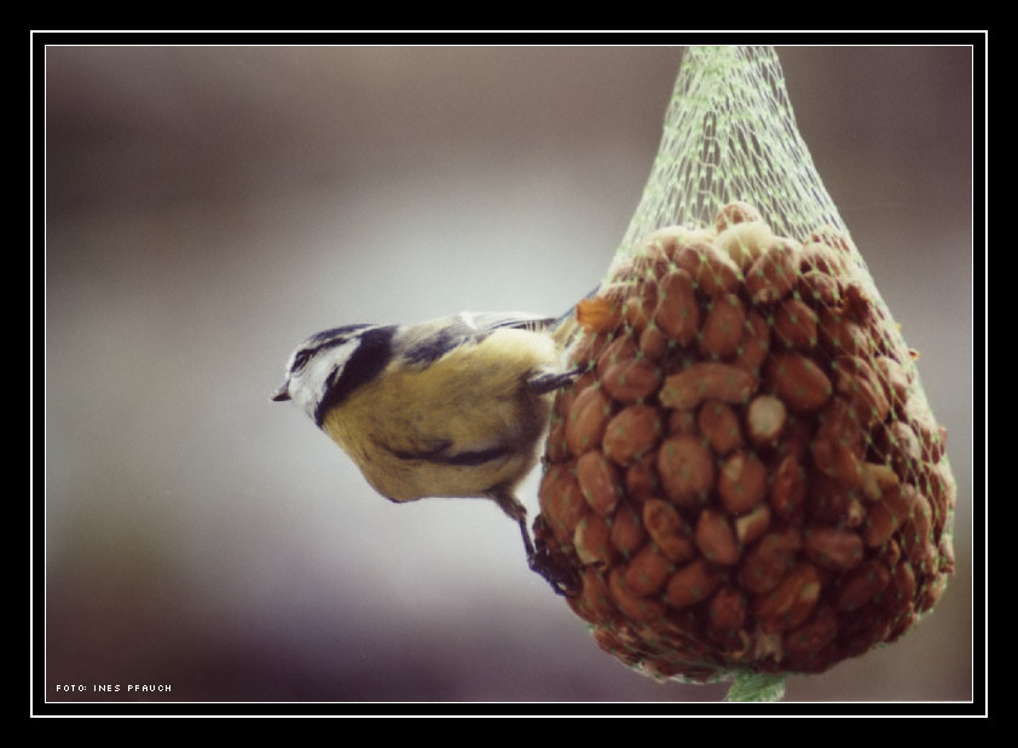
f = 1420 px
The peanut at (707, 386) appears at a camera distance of 30.4 centimetres.
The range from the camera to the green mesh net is 30.4 centimetres.
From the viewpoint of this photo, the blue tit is 33.7 centimetres away.
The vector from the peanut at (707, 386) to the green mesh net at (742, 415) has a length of 1.0 centimetres.
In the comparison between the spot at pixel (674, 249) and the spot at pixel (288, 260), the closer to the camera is the spot at pixel (674, 249).
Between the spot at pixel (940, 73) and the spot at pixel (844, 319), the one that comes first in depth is the spot at pixel (844, 319).
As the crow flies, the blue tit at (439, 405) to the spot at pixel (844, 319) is 9.5 centimetres.
